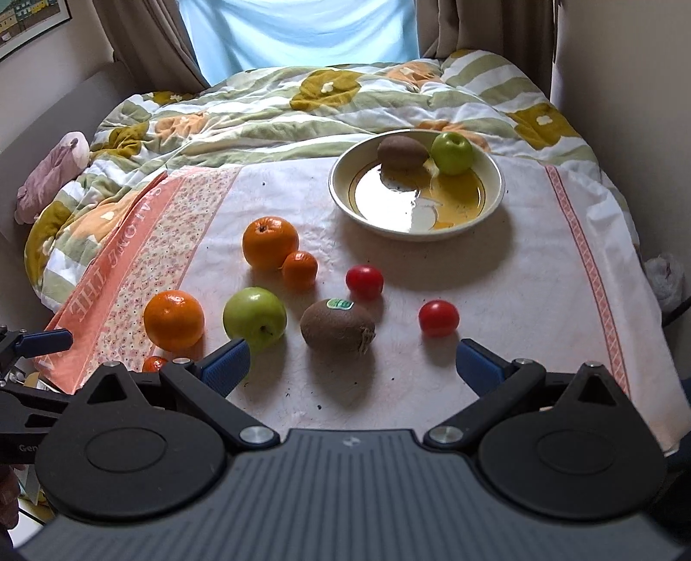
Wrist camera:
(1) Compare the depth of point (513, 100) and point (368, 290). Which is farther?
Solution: Point (513, 100).
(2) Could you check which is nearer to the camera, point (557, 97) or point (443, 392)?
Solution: Point (443, 392).
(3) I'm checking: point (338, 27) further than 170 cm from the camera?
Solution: No.
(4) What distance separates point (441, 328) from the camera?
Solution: Around 24.7 cm.
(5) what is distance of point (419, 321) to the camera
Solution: Around 25.9 cm.
